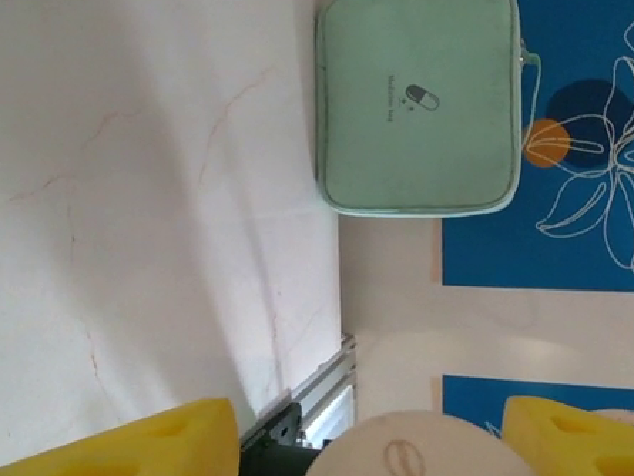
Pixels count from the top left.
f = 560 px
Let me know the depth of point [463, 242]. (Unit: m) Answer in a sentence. Relative to the camera, point [463, 242] sits at a depth of 0.734 metres.
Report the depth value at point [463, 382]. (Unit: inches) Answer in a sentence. Point [463, 382] lies at roughly 29.9 inches from the camera.
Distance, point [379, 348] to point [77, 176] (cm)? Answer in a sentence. Measured point to point, point [379, 348] and point [77, 176] are 55.3 centimetres apart.
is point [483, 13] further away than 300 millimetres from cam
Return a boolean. true
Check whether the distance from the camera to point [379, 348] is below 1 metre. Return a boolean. true
